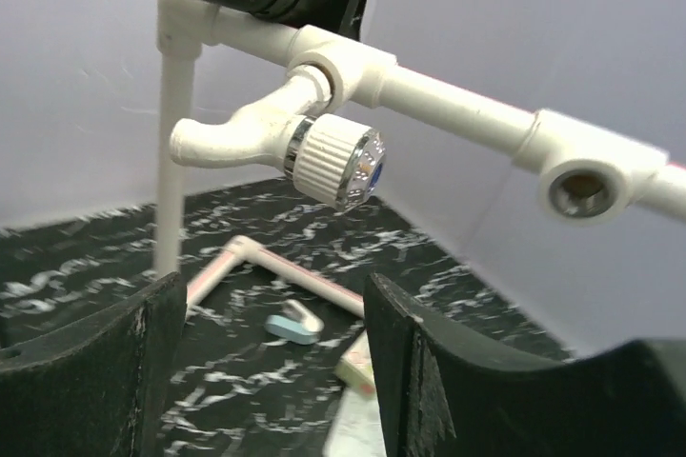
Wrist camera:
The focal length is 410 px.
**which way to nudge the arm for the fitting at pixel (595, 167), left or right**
Right.

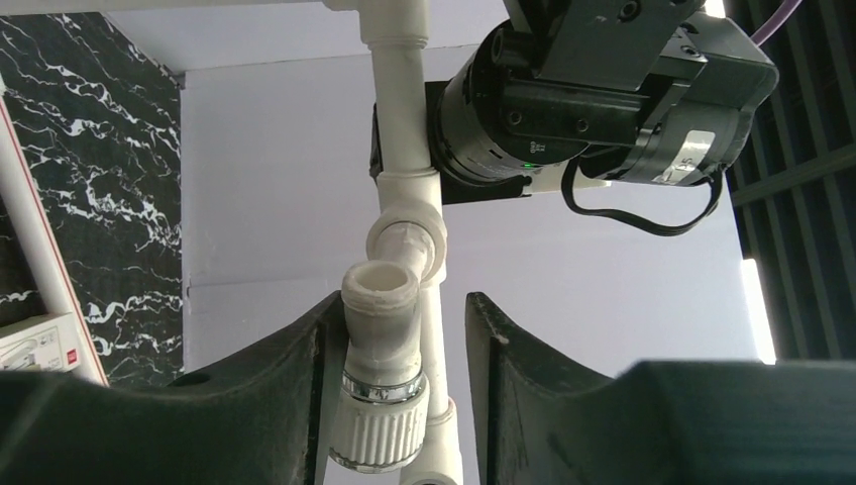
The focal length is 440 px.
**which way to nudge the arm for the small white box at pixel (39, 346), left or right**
Left.

